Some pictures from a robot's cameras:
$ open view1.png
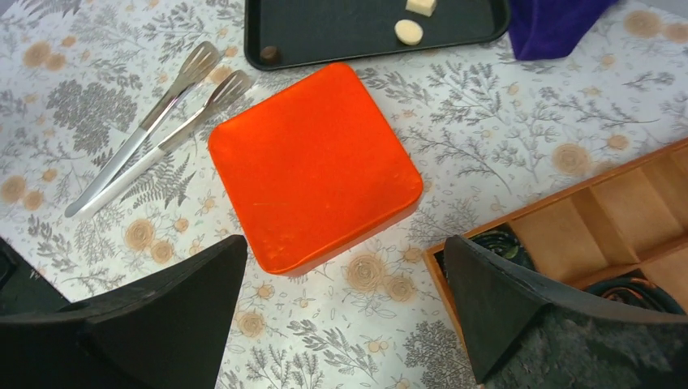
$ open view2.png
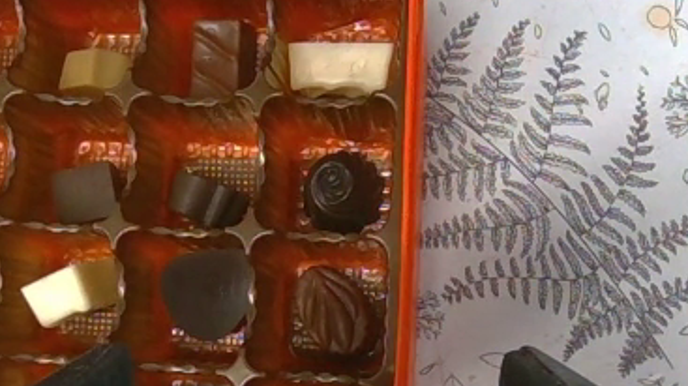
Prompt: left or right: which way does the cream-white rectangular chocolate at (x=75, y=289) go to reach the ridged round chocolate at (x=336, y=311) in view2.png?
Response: right

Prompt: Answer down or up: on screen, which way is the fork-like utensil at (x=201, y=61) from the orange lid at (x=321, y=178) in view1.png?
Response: up

